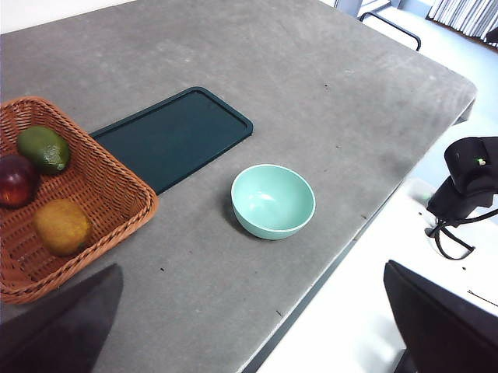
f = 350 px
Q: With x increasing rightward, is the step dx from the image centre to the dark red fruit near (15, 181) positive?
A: no
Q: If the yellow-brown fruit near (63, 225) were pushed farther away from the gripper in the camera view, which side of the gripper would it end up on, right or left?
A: left
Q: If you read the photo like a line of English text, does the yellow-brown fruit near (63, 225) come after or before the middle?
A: before
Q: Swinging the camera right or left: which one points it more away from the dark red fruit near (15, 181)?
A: right
